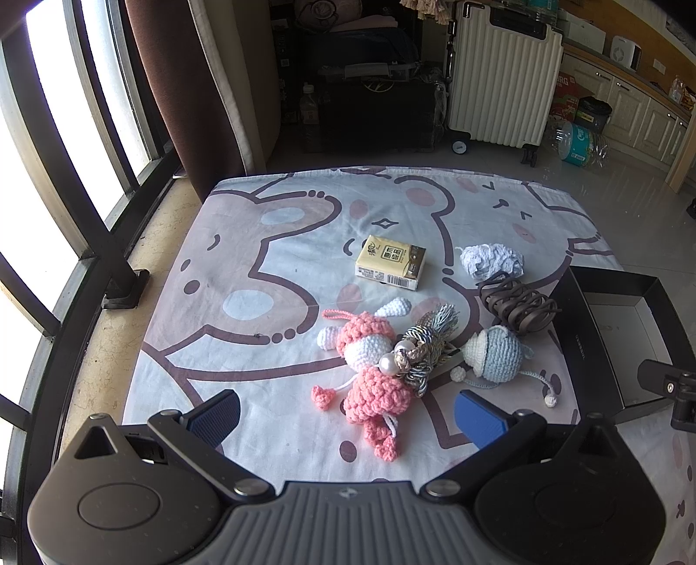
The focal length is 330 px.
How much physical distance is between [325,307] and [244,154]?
1.192 feet

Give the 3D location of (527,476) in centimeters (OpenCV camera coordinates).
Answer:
(4.1, 3.6, 5.8)

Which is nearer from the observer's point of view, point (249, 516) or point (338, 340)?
point (249, 516)

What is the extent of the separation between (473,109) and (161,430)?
43.34 inches

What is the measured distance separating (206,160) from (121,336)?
33.9cm

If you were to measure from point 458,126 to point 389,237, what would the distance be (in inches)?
29.14

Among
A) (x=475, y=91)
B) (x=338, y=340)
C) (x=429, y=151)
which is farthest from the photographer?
(x=429, y=151)

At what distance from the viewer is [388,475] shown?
0.257 metres

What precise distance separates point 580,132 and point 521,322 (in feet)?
3.805

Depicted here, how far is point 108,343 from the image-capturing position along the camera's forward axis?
410 mm

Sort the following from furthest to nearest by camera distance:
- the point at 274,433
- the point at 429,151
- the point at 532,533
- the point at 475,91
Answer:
the point at 429,151 → the point at 475,91 → the point at 274,433 → the point at 532,533

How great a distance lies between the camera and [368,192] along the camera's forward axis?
48.8 centimetres

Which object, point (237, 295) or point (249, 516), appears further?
point (237, 295)

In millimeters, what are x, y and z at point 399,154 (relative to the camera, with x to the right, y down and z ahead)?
(166, -507, 910)

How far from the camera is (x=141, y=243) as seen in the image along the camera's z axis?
552 mm

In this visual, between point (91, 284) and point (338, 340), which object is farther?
point (91, 284)

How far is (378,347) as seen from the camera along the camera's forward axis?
28.2 cm

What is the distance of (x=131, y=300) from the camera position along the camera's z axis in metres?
0.447

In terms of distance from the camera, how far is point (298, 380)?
0.313m

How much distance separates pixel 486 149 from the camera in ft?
3.166

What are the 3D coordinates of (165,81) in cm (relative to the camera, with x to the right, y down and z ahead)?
(-27.4, -35.8, 33.7)

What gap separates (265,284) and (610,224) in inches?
41.17

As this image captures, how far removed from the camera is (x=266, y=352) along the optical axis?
1.092 feet
